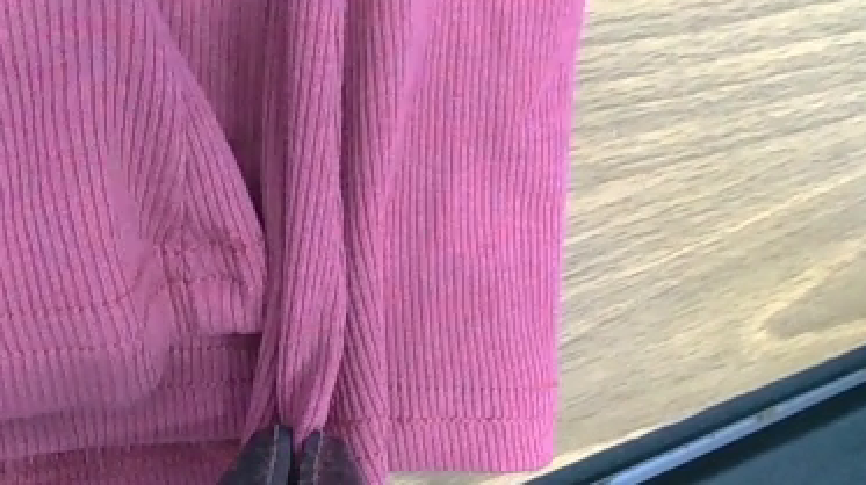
Prompt: How far are you from the ribbed cloth at [59, 138]? Measure from the fingertips.
Response: about 6.2 cm

